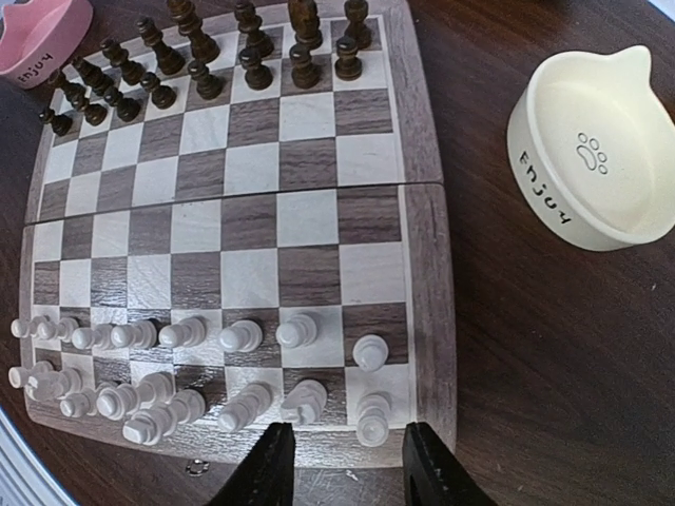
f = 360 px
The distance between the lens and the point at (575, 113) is 193 millimetres.
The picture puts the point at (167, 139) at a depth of 191 millimetres.
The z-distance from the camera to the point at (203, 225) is 181 millimetres.
